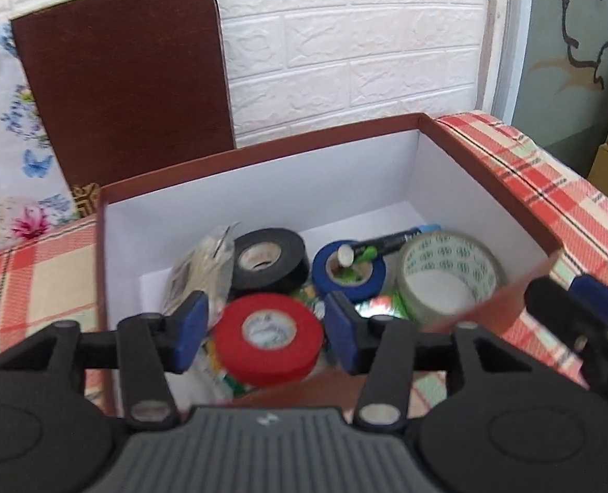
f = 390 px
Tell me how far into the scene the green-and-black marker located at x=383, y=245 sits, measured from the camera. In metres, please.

0.27 metres

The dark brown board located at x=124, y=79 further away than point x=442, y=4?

no

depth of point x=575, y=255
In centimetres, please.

33 centimetres

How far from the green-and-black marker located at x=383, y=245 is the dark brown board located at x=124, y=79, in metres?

0.28 metres

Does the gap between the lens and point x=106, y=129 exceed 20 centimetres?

yes

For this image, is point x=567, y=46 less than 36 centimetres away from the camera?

no

